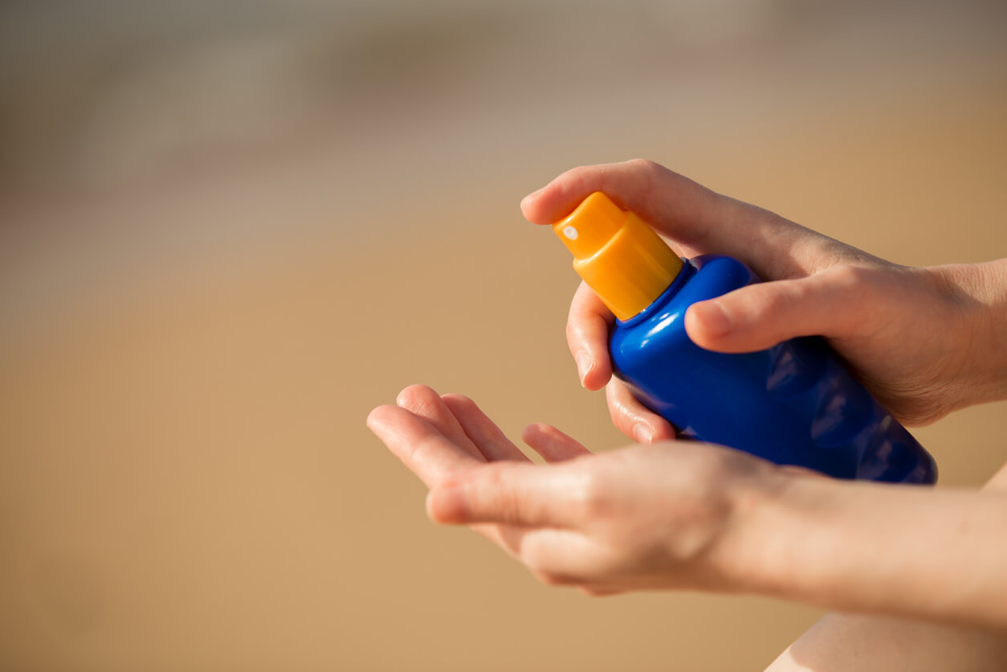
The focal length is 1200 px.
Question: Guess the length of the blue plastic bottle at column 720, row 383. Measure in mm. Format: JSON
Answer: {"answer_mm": 165}

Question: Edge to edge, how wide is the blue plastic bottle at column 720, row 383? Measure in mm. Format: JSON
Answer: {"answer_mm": 62}

